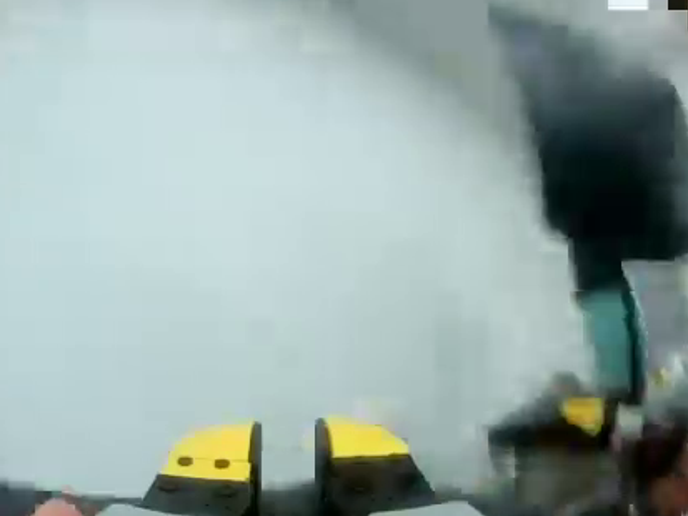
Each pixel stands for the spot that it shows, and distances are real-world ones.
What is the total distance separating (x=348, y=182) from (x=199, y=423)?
26.33 inches

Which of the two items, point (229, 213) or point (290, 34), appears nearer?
point (229, 213)

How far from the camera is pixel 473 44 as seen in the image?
1.256 meters

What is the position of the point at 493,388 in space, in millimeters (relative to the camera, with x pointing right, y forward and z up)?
(550, 1121, -452)

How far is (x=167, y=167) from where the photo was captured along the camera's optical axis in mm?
616

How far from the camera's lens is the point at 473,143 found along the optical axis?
142.0 centimetres

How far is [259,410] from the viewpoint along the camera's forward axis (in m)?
0.620

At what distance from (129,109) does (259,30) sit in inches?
19.48

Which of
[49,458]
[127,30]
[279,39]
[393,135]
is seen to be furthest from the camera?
[393,135]

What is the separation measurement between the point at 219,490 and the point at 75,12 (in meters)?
1.016

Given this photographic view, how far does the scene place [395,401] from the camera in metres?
0.830

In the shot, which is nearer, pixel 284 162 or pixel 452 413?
pixel 284 162

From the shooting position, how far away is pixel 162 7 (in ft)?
2.233

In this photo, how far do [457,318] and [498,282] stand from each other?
33.9 cm

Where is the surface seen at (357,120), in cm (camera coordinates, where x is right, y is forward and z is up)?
(4.9, 99.5, 40.5)

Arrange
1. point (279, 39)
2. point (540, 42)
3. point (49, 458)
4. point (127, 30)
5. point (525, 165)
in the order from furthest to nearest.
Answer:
point (525, 165) → point (279, 39) → point (127, 30) → point (540, 42) → point (49, 458)

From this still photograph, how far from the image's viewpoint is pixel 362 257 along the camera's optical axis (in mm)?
870

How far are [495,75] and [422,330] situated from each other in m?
1.239

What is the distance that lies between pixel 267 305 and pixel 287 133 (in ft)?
1.386

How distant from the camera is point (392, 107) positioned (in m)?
1.125

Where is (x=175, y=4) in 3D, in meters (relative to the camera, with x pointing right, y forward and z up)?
(-0.427, 0.709, 0.714)

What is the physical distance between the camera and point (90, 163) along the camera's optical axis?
0.518 m

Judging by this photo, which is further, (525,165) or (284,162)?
(525,165)
